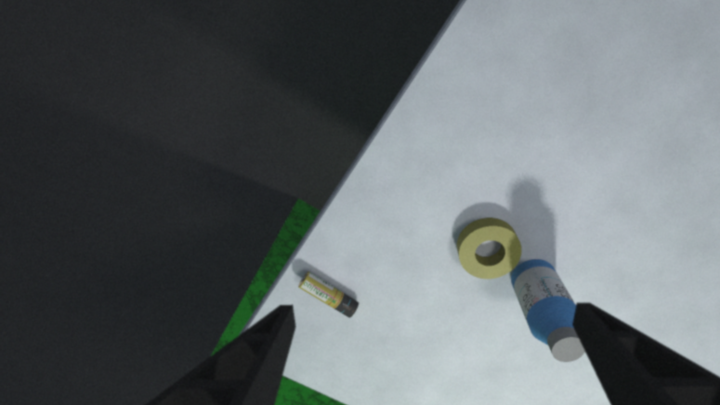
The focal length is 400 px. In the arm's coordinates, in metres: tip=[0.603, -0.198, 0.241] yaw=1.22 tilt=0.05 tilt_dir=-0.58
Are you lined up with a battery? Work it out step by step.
Battery: at (328, 294)
Spot straight below the gripper: (412, 111)
Offset right in the picture ≈ -0.095 m
Offset up in the picture ≈ -0.199 m
Picture right, in the arm's axes = (cos(yaw), sin(yaw)) = (cos(1.22), sin(1.22)) = (0.344, 0.939)
Picture up, in the arm's axes = (-sin(yaw), cos(yaw)) = (-0.939, 0.344)
Move = offset right × picture right + offset up × picture up = -0.095 × (0.344, 0.939) + (-0.199) × (-0.939, 0.344) = (0.154, -0.158) m
New position = tip + move = (0.603, -0.198) + (0.154, -0.158) = (0.757, -0.356) m
Distance to move = √(0.154² + (-0.158)²) = 0.221 m
Lined up (within 0.02 m)? 0.221 ≥ 0.02, so no
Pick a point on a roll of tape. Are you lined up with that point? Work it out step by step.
Roll of tape: at (493, 261)
Spot straight below the gripper: (412, 111)
Offset right in the picture ≈ 0.087 m
Offset up in the picture ≈ -0.160 m
Picture right, in the arm's axes = (cos(yaw), sin(yaw)) = (cos(1.22), sin(1.22)) = (0.344, 0.939)
Picture up, in the arm's axes = (-sin(yaw), cos(yaw)) = (-0.939, 0.344)
Move = offset right × picture right + offset up × picture up = 0.087 × (0.344, 0.939) + (-0.160) × (-0.939, 0.344) = (0.180, 0.027) m
New position = tip + move = (0.603, -0.198) + (0.180, 0.027) = (0.783, -0.171) m
Distance to move = √(0.180² + 0.027²) = 0.182 m
Lined up (within 0.02 m)? 0.182 ≥ 0.02, so no
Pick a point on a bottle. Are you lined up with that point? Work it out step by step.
Bottle: at (547, 307)
Spot straight below the gripper: (412, 111)
Offset right in the picture ≈ 0.126 m
Offset up in the picture ≈ -0.169 m
Picture right, in the arm's axes = (cos(yaw), sin(yaw)) = (cos(1.22), sin(1.22)) = (0.344, 0.939)
Picture up, in the arm's axes = (-sin(yaw), cos(yaw)) = (-0.939, 0.344)
Move = offset right × picture right + offset up × picture up = 0.126 × (0.344, 0.939) + (-0.169) × (-0.939, 0.344) = (0.202, 0.060) m
New position = tip + move = (0.603, -0.198) + (0.202, 0.060) = (0.805, -0.138) m
Distance to move = √(0.202² + 0.060²) = 0.211 m
Lined up (within 0.02 m)? 0.211 ≥ 0.02, so no
